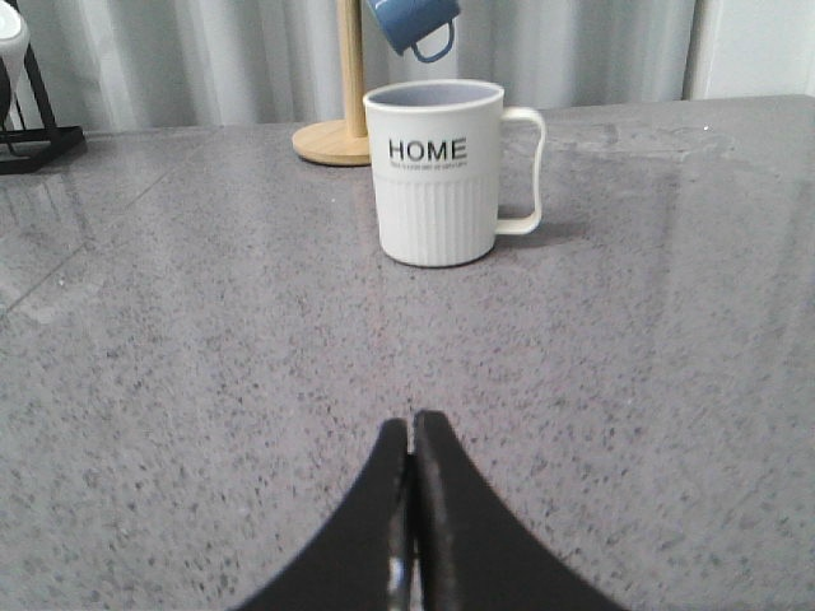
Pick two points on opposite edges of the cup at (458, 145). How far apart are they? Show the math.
Actual size ≈ 11.9 cm
Endpoints: (450, 80), (472, 260)
Apparent size = √((472 − 450)² + (260 − 80)²) = 181 px
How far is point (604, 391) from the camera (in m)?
0.279
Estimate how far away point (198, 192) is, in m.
0.545
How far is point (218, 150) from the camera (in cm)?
65.7
